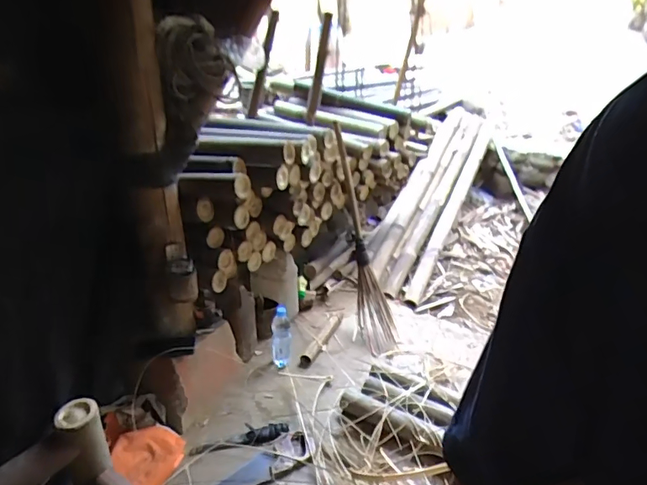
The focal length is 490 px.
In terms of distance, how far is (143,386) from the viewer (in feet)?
4.716

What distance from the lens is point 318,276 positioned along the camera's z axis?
2.025 m

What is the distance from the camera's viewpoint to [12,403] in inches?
49.52

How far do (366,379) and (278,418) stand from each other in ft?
1.003

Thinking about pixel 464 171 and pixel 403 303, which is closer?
pixel 403 303

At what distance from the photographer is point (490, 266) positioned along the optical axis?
225.8 cm

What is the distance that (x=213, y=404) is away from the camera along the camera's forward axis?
1.488 m

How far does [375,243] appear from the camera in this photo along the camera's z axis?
2169 millimetres

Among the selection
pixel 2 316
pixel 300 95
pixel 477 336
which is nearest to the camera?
pixel 2 316

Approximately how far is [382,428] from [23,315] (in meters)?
1.015

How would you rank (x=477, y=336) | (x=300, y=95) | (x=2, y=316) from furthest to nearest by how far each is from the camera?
(x=300, y=95) > (x=477, y=336) > (x=2, y=316)

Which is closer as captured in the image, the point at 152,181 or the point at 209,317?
the point at 152,181

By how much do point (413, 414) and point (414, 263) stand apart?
2.792ft

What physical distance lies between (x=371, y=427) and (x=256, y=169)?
82.4 centimetres

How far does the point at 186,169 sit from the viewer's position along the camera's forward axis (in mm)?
1343

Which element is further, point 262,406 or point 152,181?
point 262,406

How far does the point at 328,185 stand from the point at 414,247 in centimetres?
68.2

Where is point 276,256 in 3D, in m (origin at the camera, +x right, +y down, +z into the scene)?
(-0.169, 0.050, 1.782)

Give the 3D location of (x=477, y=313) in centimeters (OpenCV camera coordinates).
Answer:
(63.4, 29.2, 201.9)

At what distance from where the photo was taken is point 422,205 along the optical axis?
7.636 feet

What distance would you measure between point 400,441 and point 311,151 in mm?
874

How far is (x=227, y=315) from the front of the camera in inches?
61.66

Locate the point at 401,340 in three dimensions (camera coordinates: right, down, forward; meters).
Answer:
(0.286, 0.360, 1.807)
